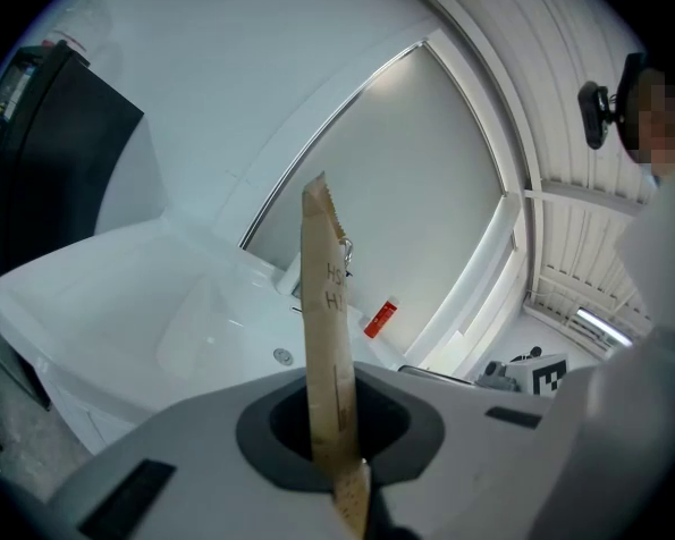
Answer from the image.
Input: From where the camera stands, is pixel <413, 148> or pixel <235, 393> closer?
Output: pixel <235, 393>
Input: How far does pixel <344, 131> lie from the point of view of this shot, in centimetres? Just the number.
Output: 63.3
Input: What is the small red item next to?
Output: The mirror, at the sink's edge
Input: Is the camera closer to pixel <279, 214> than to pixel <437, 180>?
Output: Yes
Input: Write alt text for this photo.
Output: A wrist camera view of a gripper with a slim tan paper packet in front of a white sink and mirror.
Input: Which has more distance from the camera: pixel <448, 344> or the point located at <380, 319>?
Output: pixel <448, 344>
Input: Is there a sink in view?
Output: Yes, there is a white sink.
